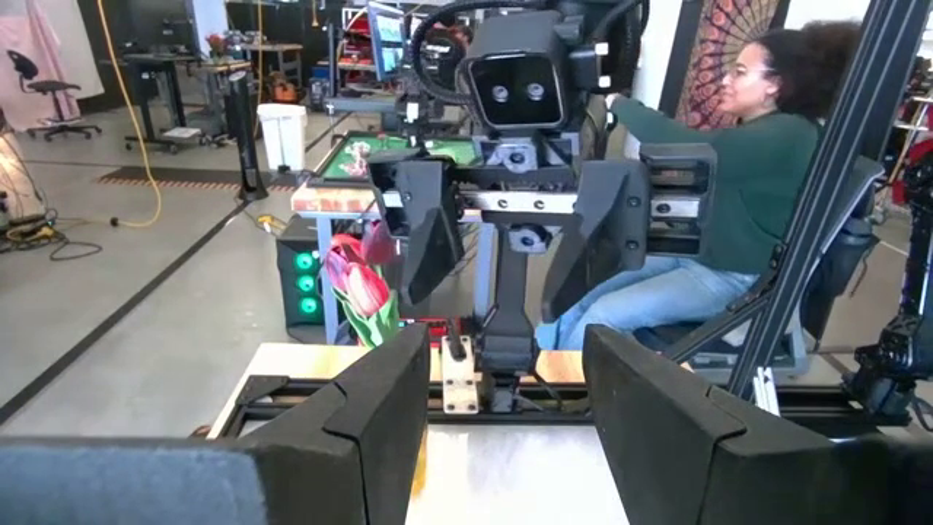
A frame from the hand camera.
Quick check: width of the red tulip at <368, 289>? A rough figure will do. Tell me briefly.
A grasp on the red tulip at <368, 289> requires a jaw opening of about 35 mm.

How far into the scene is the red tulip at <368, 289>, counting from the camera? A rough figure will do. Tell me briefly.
The range from the camera to the red tulip at <368, 289> is 400 mm.

